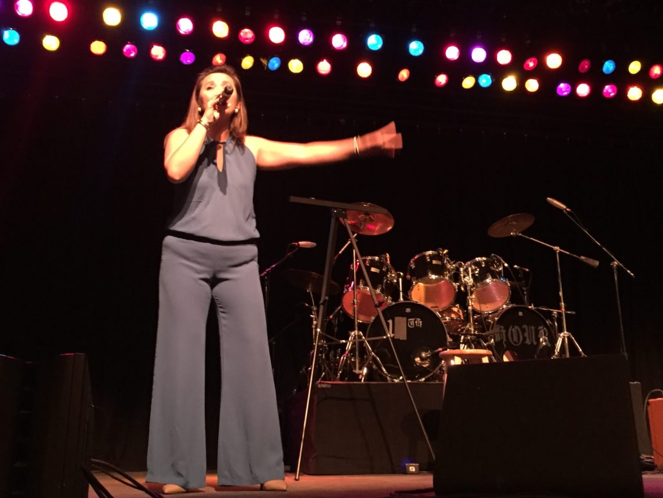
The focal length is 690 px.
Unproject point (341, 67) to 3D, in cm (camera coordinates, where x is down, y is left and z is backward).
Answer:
(-153, -8, -580)

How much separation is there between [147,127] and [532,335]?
379 centimetres

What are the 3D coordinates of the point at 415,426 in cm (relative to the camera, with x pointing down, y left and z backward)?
(110, -52, -427)

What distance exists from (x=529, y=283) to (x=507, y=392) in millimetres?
4593

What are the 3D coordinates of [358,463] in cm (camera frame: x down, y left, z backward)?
(129, -16, -413)

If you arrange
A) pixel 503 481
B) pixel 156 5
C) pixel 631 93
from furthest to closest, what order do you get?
pixel 631 93, pixel 156 5, pixel 503 481

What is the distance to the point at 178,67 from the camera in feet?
18.1

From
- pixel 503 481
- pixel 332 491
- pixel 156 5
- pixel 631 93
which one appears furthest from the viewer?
pixel 631 93

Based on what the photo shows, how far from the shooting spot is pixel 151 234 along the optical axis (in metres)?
5.91

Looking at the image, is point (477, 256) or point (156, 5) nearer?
point (156, 5)

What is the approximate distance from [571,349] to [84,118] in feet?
16.1

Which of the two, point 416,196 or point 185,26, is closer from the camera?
point 185,26

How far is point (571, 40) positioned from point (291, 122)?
2.51 meters

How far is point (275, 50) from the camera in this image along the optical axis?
5566mm

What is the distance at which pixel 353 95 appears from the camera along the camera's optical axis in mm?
6086

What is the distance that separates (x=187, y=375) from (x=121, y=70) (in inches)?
145

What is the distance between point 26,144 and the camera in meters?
5.66

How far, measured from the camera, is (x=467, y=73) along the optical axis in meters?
5.93

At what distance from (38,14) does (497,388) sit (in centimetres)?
455

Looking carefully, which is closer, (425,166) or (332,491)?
(332,491)

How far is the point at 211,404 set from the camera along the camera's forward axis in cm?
583

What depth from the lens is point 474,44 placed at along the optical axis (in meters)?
5.71

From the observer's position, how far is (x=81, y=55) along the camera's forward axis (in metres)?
5.38
